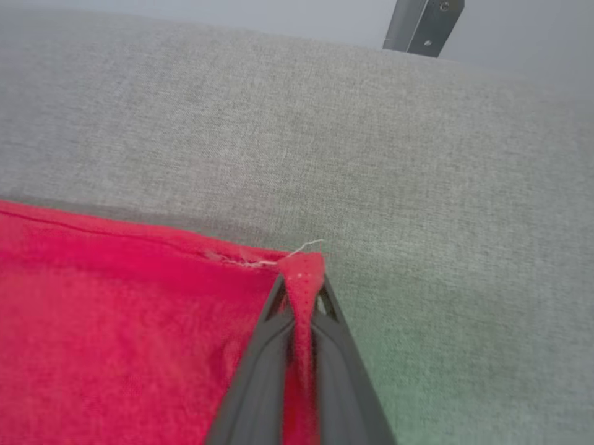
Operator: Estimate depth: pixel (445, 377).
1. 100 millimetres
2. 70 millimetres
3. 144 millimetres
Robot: 3. 144 millimetres
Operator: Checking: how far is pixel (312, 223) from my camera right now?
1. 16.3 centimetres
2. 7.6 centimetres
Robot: 1. 16.3 centimetres
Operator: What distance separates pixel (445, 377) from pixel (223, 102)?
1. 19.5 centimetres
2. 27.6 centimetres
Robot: 1. 19.5 centimetres
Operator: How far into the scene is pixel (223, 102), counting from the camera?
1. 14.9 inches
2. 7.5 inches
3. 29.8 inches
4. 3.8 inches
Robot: 2. 7.5 inches
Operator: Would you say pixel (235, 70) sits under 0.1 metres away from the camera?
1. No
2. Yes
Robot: 1. No
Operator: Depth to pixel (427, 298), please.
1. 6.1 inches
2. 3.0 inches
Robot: 1. 6.1 inches
